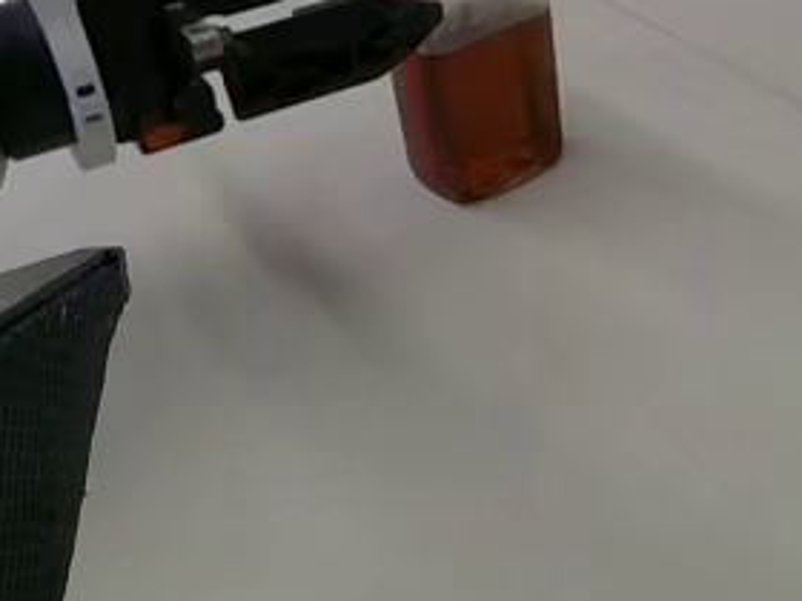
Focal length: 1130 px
How far should the jaws open to grab the drink at <479, 104>?
=> roughly 2.2 inches
What's the z-distance of the drink at <479, 104> from the camera?
=> roughly 15.7 inches
